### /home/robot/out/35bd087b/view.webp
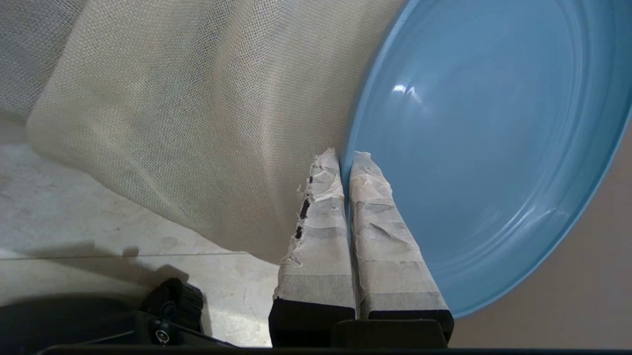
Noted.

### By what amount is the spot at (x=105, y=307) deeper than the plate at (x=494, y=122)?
0.360m

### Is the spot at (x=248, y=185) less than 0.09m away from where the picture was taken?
Nope

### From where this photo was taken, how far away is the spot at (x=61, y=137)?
0.117m

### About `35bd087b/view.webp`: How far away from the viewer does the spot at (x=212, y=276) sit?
0.699m

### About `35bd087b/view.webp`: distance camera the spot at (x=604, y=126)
0.199m

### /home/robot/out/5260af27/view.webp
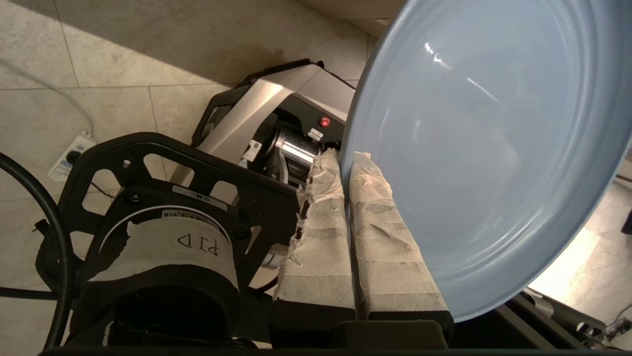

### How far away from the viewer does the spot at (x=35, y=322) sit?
1.152m

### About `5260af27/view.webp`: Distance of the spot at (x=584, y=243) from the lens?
2.054m

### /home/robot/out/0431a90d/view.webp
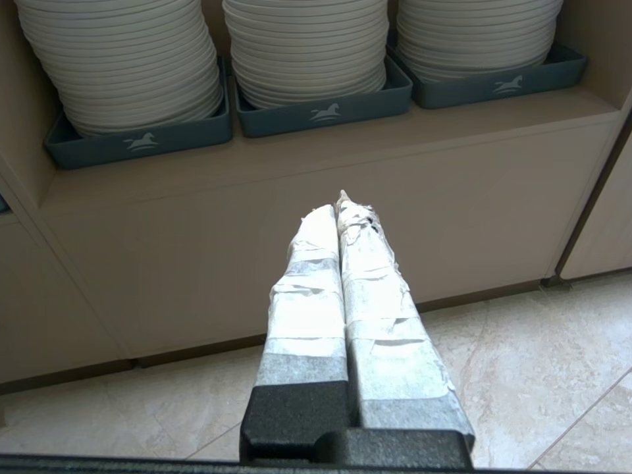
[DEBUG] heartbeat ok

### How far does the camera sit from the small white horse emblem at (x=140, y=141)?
0.581m

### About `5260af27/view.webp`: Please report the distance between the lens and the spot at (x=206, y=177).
0.236m

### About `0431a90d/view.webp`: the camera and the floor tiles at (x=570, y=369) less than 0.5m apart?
Nope

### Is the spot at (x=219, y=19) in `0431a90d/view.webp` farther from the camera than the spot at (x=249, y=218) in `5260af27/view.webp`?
Yep

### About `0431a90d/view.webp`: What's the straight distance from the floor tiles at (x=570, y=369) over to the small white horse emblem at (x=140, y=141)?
0.816m

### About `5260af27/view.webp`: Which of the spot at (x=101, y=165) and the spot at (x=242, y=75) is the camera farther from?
The spot at (x=242, y=75)

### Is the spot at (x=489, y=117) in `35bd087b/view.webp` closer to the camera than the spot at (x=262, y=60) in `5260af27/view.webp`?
Yep

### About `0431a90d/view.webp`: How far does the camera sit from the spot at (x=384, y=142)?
0.586m

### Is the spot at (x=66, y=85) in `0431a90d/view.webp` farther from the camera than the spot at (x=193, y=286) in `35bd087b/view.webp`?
Nope

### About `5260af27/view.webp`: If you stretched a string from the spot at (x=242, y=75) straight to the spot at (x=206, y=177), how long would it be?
0.870m

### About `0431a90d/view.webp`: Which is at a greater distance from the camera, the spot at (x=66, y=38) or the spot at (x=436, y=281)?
The spot at (x=436, y=281)

